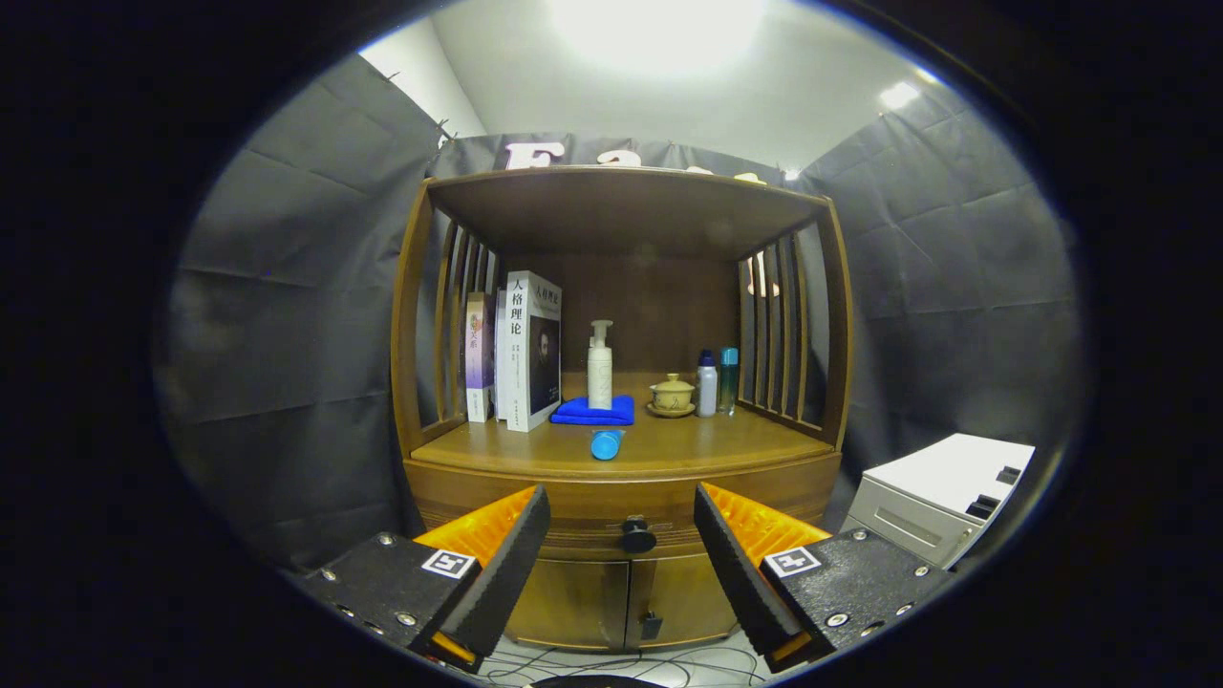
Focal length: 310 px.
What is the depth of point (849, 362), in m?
0.313
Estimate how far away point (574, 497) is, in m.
0.292
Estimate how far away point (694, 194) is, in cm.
36.0
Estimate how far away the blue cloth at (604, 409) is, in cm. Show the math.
Actual size ≈ 13.3 cm
Opposite edges: (557, 409), (634, 409)
Size in pixels = 634 − 557 = 77 px
Depth = focal length × actual size / size in pixels = 310 × 13.3 / 77 = 53.5 cm
